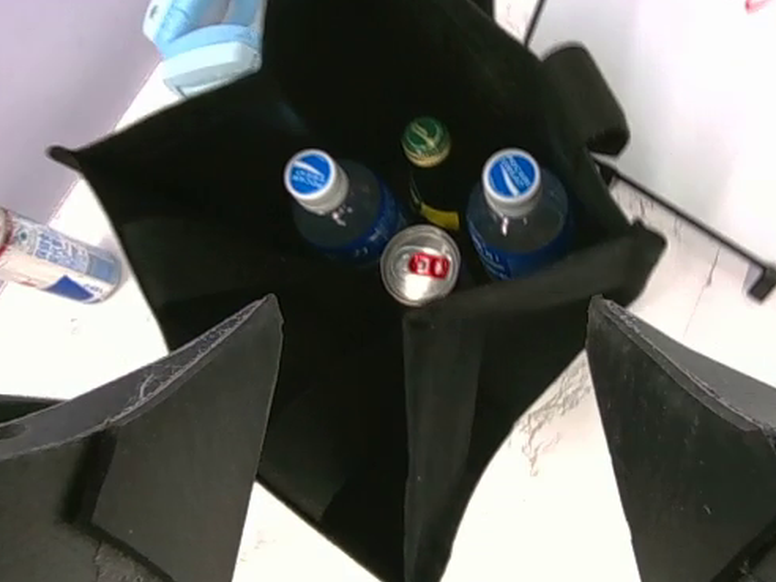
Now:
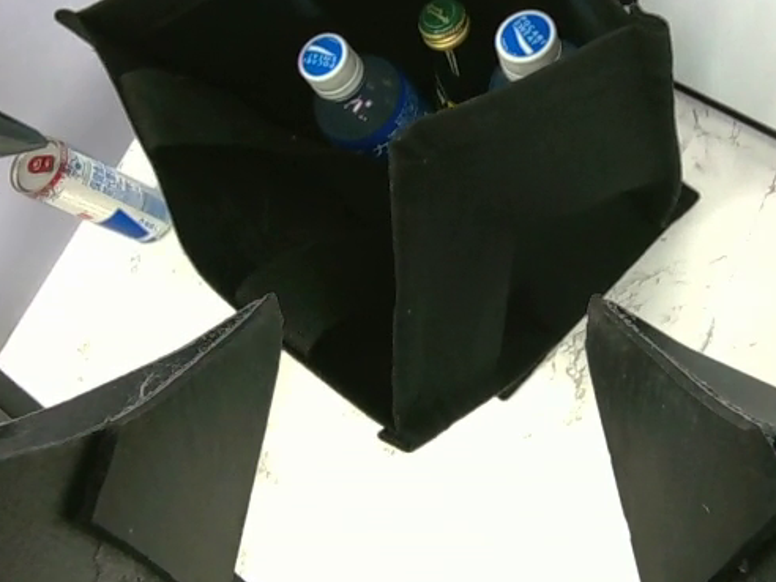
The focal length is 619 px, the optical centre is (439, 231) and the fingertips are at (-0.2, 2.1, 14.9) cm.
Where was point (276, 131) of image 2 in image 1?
[268, 256]
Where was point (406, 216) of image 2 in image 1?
[417, 386]
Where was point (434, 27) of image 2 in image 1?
[418, 146]
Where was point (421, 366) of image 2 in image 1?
[424, 518]
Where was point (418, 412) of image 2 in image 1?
[422, 567]
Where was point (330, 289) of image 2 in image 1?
[333, 442]
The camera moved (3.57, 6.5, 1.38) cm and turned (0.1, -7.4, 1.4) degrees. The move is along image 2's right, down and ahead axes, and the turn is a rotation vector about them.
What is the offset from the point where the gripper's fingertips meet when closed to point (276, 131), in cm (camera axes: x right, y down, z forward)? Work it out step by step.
Same point in image 1: (268, 256)
Lens distortion: small
Corrected for the turn = (268, 256) rotated by (-0.1, 7.4, -1.4) degrees = (352, 260)
Disparity in y = 260 - 131 = 129 px
Pixels from centre = 260 - 231 = 29 px
Depth = (focal length * move down - pixels from centre * move ahead) / disparity = (619 * 6.5 - 29 * 1.38) / 129 = (4023.5 - 40.02) / 129 = 3983.48 / 129 = 30.9 cm
Right of the camera = (x - centre x) * depth / focal length = (276 - 439) * 30.9 / 619 = -8.1 cm
Down from the camera = (y - centre y) * depth / focal length = (131 - 231) * 30.9 / 619 = -5.0 cm
Offset = (right, down, depth) - fingertips = (-8.1, -5.0, 30.9) - (-0.2, 2.1, 14.9) = (-7.9, -7.1, 16.0) cm
Between the fingers? no
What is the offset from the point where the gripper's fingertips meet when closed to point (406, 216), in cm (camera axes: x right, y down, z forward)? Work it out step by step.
Same point in image 1: (417, 386)
Lens distortion: small
Corrected for the turn = (417, 386) rotated by (-0.1, 7.4, -1.4) degrees = (501, 387)
Disparity in y = 387 - 216 = 171 px
Pixels from centre = 387 - 231 = 156 px
Depth = (focal length * move down - pixels from centre * move ahead) / disparity = (619 * 6.5 - 156 * 1.38) / 171 = (4023.5 - 215.28) / 171 = 3808.22 / 171 = 22.3 cm
Right of the camera = (x - centre x) * depth / focal length = (406 - 439) * 22.3 / 619 = -1.2 cm
Down from the camera = (y - centre y) * depth / focal length = (216 - 231) * 22.3 / 619 = -0.5 cm
Offset = (right, down, depth) - fingertips = (-1.2, -0.5, 22.3) - (-0.2, 2.1, 14.9) = (-1.0, -2.6, 7.4) cm
Between the fingers? no
